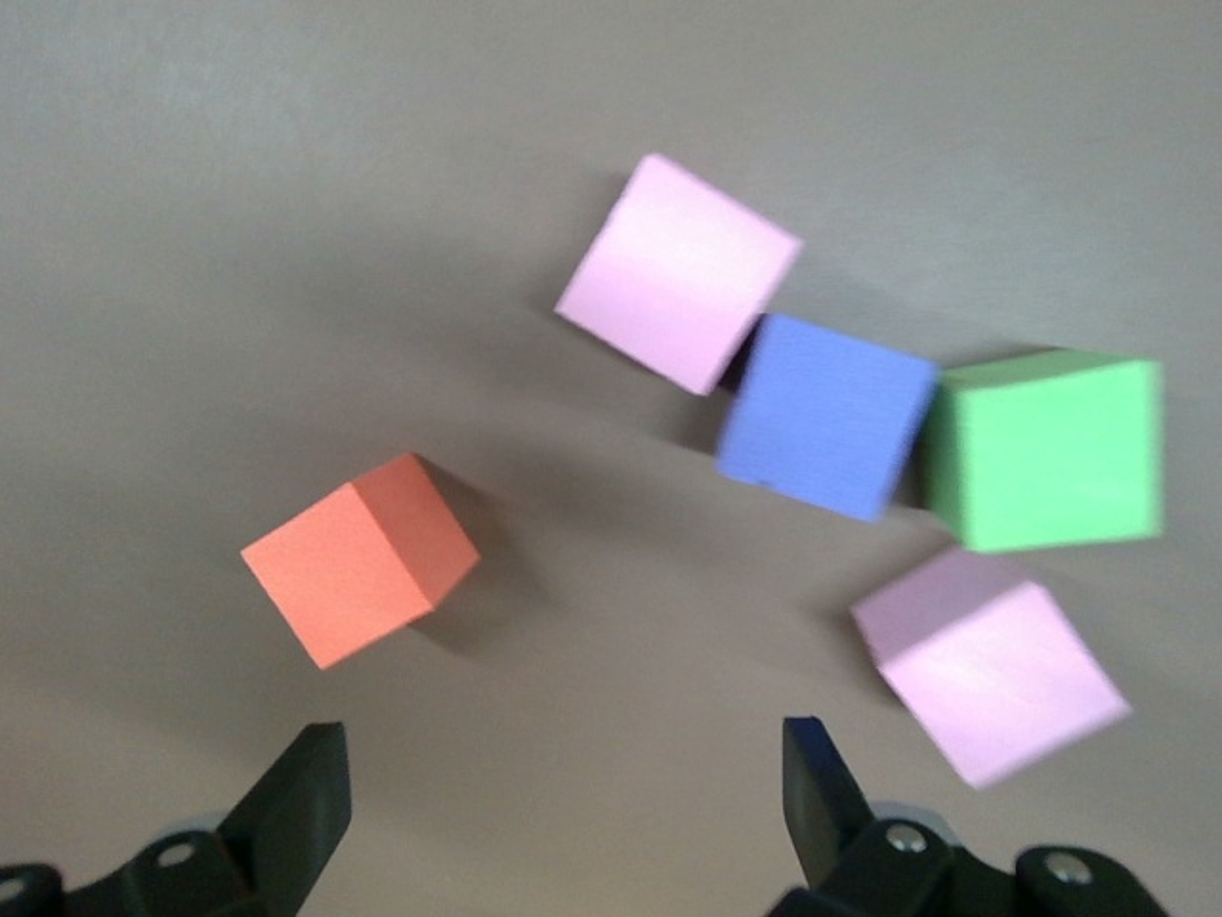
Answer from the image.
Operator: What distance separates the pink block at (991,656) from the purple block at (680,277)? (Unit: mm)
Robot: 176 millimeters
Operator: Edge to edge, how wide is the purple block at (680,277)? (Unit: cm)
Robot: 6.0 centimeters
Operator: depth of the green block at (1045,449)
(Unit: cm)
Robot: 24.9 centimeters
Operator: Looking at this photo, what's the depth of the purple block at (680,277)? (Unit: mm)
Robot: 254 millimeters
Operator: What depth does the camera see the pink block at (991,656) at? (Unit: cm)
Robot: 26.6 centimeters
